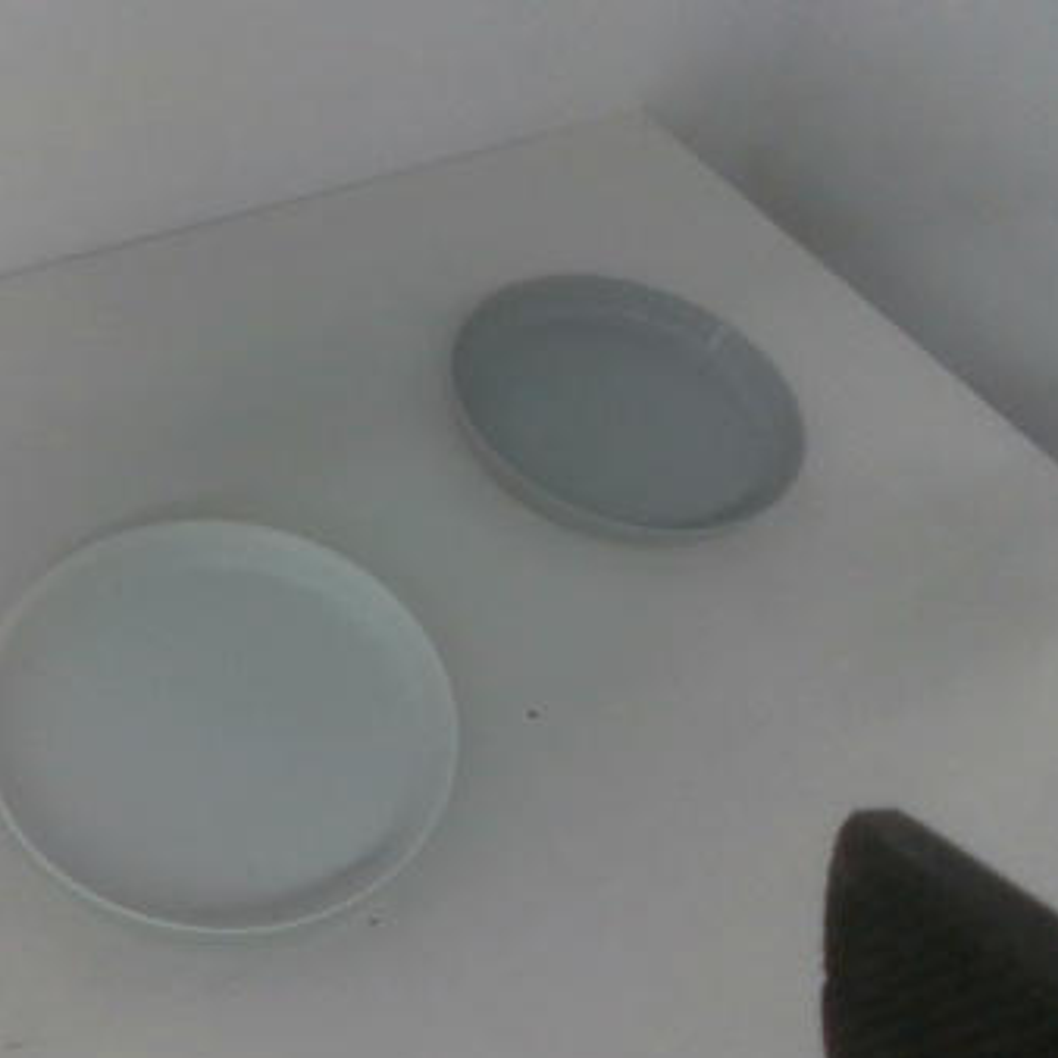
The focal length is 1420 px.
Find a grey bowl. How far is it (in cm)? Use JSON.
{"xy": [630, 411], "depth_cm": 75.2}
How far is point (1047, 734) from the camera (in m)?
0.657
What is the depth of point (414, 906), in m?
0.546
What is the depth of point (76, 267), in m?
0.768
